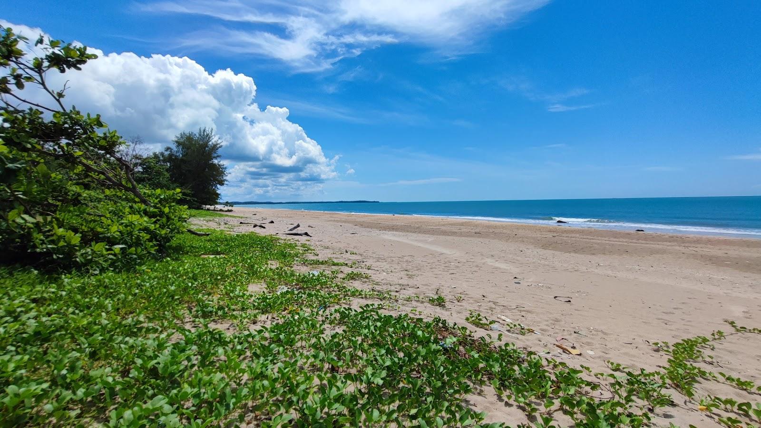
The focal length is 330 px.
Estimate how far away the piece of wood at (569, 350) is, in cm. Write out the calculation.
Edge pixels: (554, 345), (580, 352)
True size: about 37.9 cm
Apparent size = sqrt((580 - 554)^2 + (352 - 345)^2) = 27 px
Distance = focal length * true size / apparent size = 330 * 37.9 / 27 = 463.2 cm
